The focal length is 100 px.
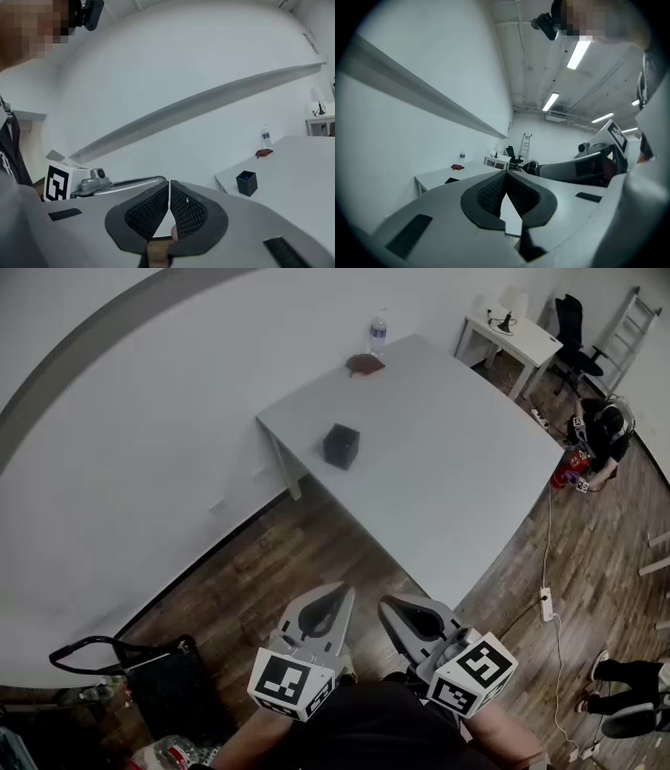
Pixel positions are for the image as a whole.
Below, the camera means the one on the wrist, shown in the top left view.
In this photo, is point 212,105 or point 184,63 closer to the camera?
point 184,63

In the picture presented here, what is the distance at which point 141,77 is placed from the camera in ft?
2.254

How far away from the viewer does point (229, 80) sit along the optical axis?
620mm

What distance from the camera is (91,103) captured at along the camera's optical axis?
750 millimetres

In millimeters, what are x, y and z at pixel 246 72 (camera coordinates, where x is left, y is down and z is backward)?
(-636, -494, -597)

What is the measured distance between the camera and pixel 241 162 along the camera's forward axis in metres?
0.775

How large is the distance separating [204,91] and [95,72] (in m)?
0.996

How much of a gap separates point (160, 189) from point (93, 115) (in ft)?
3.146

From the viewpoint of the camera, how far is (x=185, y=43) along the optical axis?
0.640 m

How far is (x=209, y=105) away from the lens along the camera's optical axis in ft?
2.553

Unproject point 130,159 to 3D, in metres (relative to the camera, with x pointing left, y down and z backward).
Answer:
(0.348, 0.234, -0.877)

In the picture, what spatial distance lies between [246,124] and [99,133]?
1290mm

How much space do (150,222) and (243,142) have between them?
3.205 feet

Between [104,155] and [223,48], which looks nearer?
[223,48]

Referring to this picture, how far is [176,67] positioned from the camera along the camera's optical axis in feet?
2.149

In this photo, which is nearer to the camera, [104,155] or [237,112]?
[237,112]

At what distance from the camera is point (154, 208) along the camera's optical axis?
8.0cm

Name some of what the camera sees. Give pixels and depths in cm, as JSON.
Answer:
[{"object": "pen holder", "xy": [247, 182], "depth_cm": 38.9}]
